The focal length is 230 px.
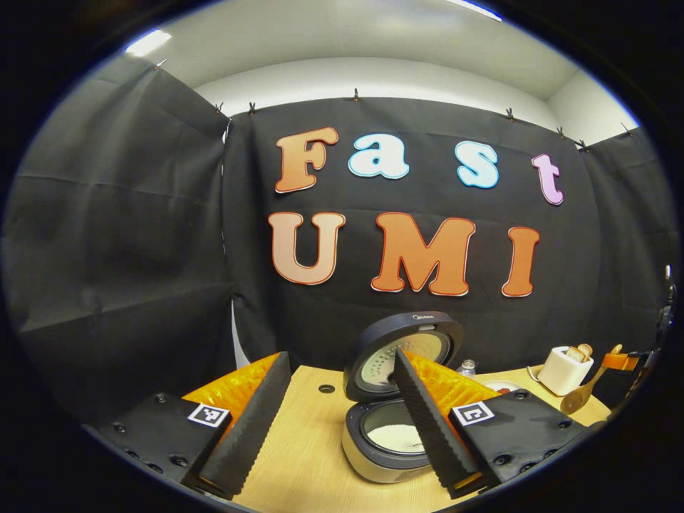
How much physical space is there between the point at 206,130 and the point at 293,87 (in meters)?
0.53

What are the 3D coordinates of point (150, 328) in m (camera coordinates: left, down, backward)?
(0.591, 0.250, -0.486)

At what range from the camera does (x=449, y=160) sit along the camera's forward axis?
2.450 ft

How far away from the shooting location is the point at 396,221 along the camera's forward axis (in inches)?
30.98

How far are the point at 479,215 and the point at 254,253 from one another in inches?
37.36

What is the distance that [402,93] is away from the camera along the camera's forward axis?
0.79 m

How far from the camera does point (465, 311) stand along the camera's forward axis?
29.35 inches

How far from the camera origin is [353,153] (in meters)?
0.82

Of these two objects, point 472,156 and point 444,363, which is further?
point 472,156

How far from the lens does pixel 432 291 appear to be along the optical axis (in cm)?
77.0

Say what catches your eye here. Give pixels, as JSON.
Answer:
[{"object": "spoon", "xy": [576, 400]}, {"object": "rice cooker", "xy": [372, 457]}]

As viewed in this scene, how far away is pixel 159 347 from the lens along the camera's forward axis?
1.654 feet

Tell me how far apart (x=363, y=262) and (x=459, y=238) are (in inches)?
14.53

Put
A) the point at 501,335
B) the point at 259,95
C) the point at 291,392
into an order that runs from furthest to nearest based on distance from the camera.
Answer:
the point at 259,95 > the point at 501,335 > the point at 291,392

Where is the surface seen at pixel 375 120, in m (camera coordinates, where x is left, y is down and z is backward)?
(-0.143, -0.653, -0.800)

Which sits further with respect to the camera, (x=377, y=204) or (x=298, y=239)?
(x=298, y=239)

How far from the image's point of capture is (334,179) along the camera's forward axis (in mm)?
838

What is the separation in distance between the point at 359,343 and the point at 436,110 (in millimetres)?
1049
